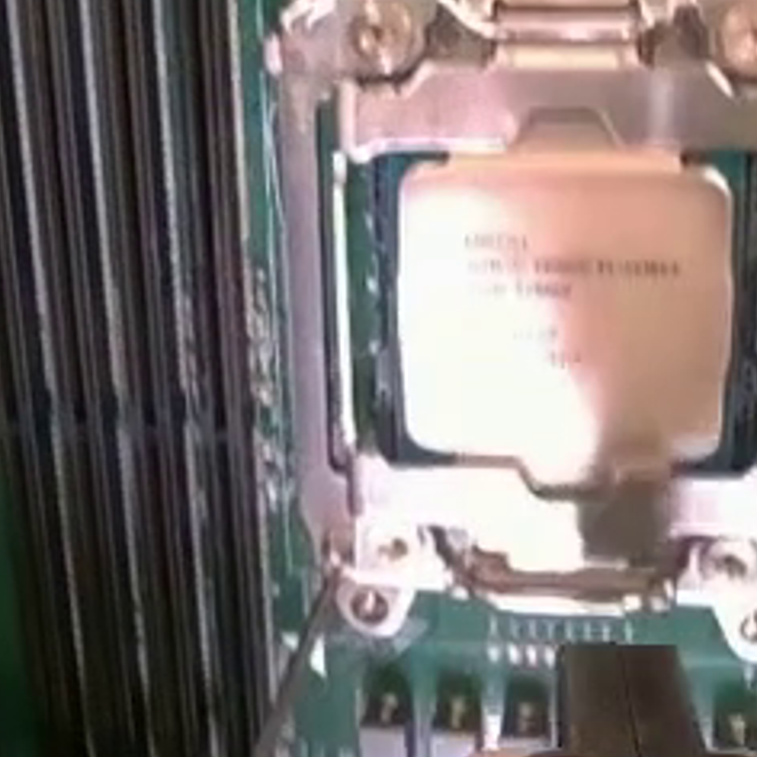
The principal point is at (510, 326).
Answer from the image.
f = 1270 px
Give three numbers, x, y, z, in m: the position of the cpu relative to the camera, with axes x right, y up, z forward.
(0.007, 0.001, 0.162)
